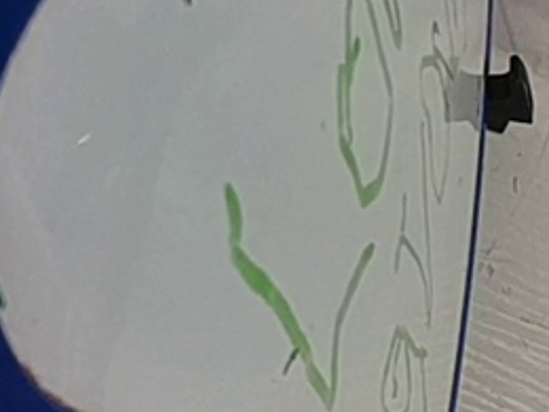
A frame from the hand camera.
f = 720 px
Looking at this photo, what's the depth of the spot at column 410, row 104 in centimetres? About 13.1 centimeters
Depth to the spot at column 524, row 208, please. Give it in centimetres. About 28.4 centimeters
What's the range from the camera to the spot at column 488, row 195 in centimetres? About 28.3 centimeters
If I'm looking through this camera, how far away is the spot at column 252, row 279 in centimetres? About 6.7 centimeters
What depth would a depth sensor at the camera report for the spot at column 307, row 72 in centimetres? About 7.9 centimeters
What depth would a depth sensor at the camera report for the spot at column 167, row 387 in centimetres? About 5.4 centimeters
